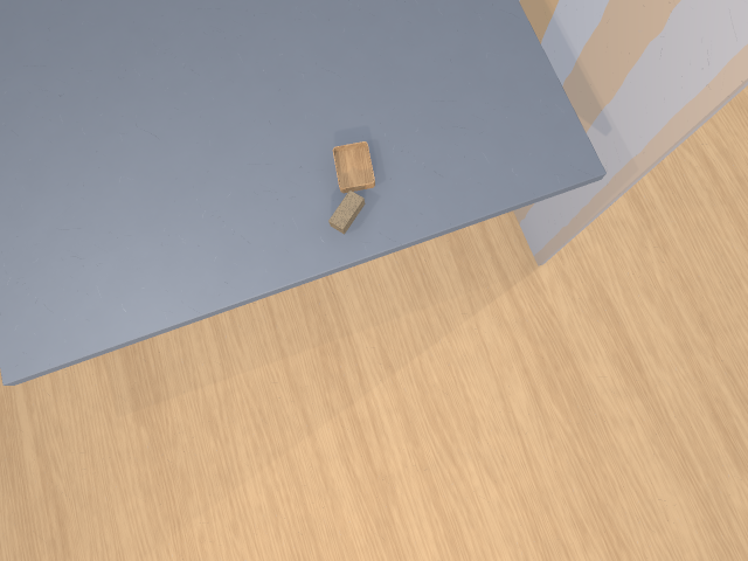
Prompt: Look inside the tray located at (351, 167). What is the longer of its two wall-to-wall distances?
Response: 8 cm

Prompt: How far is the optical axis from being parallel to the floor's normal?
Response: 13 degrees

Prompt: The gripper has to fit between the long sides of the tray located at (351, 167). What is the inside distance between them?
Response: 6 cm

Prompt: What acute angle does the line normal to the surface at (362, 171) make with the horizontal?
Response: 90 degrees

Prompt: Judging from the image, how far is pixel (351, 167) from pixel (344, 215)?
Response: 11 cm

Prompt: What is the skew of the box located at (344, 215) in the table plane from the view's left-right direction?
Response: 57 degrees

